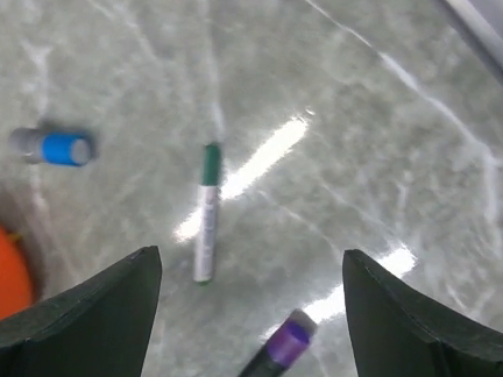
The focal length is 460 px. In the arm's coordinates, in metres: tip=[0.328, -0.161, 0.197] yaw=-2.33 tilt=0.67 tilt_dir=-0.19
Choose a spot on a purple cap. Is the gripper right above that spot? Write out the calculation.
Purple cap: at (288, 341)
Going straight down, the gripper lands at: (367, 148)
Error right in the image ≈ -0.050 m
Error up in the image ≈ -0.158 m
Image right, in the arm's axes = (cos(yaw), sin(yaw)) = (cos(-2.33), sin(-2.33)) = (-0.688, -0.725)
Image up, in the arm's axes = (-sin(yaw), cos(yaw)) = (0.725, -0.688)
Move = error right · image right + error up · image up = -0.050 · (-0.688, -0.725) + (-0.158) · (0.725, -0.688) = (-0.080, 0.145) m
New position = tip + move = (0.328, -0.161) + (-0.080, 0.145) = (0.248, -0.016) m
Distance to move = √((-0.080)² + 0.145²) = 0.166 m
Lined up (within 0.02 m)? 0.166 ≥ 0.02, so no
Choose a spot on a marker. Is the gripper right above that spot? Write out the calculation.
Marker: at (211, 176)
Going straight down, the gripper lands at: (367, 148)
Error right in the image ≈ -0.117 m
Error up in the image ≈ -0.029 m
Image right, in the arm's axes = (cos(yaw), sin(yaw)) = (cos(-2.33), sin(-2.33)) = (-0.688, -0.725)
Image up, in the arm's axes = (-sin(yaw), cos(yaw)) = (0.725, -0.688)
Move = error right · image right + error up · image up = -0.117 · (-0.688, -0.725) + (-0.029) · (0.725, -0.688) = (0.059, 0.105) m
New position = tip + move = (0.328, -0.161) + (0.059, 0.105) = (0.387, -0.056) m
Distance to move = √(0.059² + 0.105²) = 0.120 m
Lined up (within 0.02 m)? 0.120 ≥ 0.02, so no
